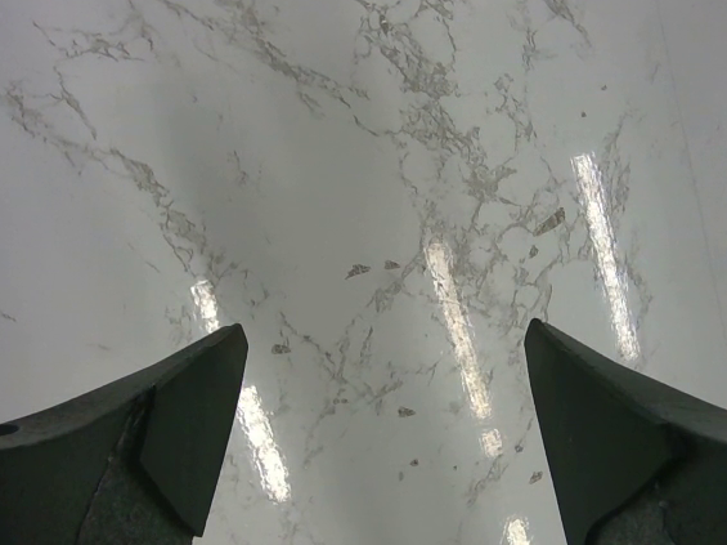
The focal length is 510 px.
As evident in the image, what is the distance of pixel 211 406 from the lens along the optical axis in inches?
4.82

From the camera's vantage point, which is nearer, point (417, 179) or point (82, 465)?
point (82, 465)

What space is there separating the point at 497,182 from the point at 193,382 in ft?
0.785

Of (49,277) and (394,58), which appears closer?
(49,277)

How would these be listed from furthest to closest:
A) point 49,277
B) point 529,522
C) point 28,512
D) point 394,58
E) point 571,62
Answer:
point 529,522
point 571,62
point 394,58
point 49,277
point 28,512

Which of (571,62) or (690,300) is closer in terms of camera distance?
(571,62)

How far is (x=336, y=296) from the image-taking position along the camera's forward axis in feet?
0.958

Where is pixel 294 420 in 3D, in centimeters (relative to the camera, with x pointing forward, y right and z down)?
(29.4, -4.0, 8.6)

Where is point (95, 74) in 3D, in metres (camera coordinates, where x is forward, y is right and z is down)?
(0.259, -0.135, -0.100)

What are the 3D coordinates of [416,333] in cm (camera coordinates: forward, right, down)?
(30.3, 3.2, 3.6)

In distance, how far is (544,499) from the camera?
33.1cm

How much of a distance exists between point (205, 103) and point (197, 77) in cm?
1.4

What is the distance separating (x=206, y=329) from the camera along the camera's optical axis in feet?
0.920

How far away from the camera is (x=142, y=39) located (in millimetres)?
261

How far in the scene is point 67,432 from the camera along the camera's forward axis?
7.3cm

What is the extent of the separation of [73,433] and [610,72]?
1.130 feet

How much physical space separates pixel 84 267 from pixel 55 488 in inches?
8.92

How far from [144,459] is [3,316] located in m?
0.223

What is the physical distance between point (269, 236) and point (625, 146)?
0.234 metres

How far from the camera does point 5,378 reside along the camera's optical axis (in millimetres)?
264

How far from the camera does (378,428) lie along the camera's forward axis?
0.998ft

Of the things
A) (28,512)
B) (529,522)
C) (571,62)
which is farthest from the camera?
(529,522)

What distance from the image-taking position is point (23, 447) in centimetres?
6.3
